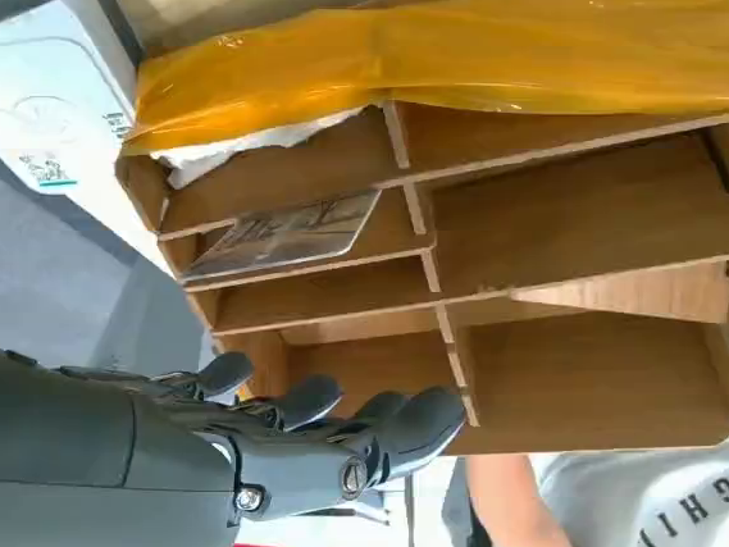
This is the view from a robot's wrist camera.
**Which is closer to where the photo was taken from, point column 716, row 424 or point column 441, row 24?**
Point column 441, row 24 is closest.

**In this image, is point column 324, row 308 over 10 centimeters away from the camera? Write 1 for yes and 0 for no.**
1

**From this vantage point, how far off is point column 32, row 172? Give it in cm.**
25.4 centimeters or so.

**point column 200, row 67 or point column 364, row 59 nearer to camera**
It looks like point column 364, row 59 is nearer.

**Camera-to-point column 340, row 287 range? Give it in cm.**
It's about 23.0 centimeters away.

**Straight-line distance, point column 441, row 24 to point column 364, row 59? Give it in cm.**
Close to 2.6 centimeters.

**What is the Euclidean distance between point column 324, row 308 and point column 716, row 424? Give it in cm.**
Somewhere around 16.2 centimeters.

